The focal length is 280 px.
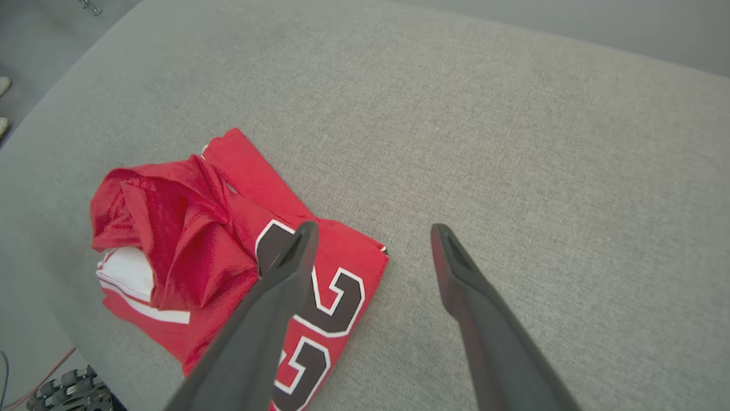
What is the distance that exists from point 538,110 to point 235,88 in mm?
301

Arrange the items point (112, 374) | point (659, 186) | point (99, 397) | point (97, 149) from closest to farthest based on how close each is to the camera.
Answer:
point (659, 186)
point (112, 374)
point (97, 149)
point (99, 397)

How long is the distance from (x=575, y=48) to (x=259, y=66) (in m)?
0.327

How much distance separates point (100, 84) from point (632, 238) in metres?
0.615

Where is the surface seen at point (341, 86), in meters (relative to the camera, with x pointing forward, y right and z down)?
(0.280, -0.024, -0.118)

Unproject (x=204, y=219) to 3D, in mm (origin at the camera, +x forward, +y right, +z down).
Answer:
(193, -110, 10)

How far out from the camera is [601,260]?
18.5cm

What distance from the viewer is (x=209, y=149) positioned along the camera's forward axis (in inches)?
9.95

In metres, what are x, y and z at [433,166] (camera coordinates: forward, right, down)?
(0.229, 0.055, -0.031)

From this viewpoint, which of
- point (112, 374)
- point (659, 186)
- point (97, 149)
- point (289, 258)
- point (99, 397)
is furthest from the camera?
point (99, 397)

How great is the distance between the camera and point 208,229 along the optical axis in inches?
7.60

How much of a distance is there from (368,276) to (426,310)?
4.7cm

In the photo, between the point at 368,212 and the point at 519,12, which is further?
the point at 519,12

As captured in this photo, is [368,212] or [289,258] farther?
[368,212]

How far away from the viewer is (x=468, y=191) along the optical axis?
217 mm

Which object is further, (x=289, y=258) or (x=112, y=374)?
(x=112, y=374)

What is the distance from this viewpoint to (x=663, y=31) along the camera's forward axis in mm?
362

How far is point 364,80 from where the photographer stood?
27.9 cm

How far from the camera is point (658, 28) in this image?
36.2 cm

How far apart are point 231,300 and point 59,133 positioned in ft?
1.339

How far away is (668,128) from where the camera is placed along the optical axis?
0.708 ft

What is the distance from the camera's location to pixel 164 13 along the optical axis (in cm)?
41.6

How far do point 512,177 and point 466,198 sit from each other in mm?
39
